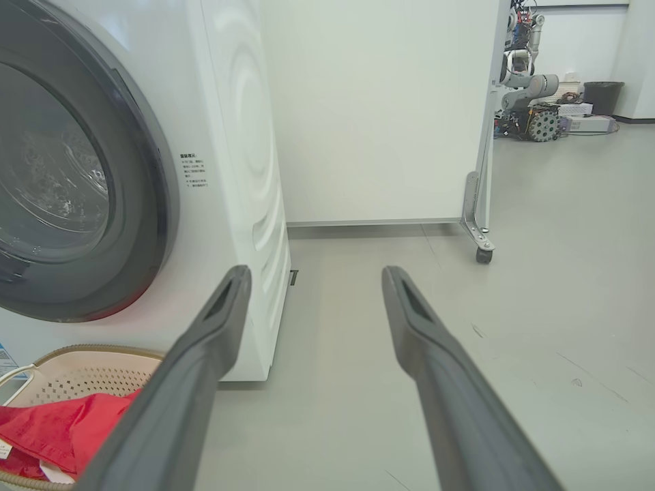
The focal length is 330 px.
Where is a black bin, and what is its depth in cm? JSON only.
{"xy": [602, 91], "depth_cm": 235.2}
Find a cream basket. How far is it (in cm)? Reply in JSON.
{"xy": [80, 370], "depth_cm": 64.2}
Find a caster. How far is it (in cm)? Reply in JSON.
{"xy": [484, 254], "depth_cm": 100.0}
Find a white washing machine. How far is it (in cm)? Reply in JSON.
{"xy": [74, 171], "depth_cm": 50.6}
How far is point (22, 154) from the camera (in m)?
0.502
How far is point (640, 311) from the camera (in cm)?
75.6
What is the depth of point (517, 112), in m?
2.331
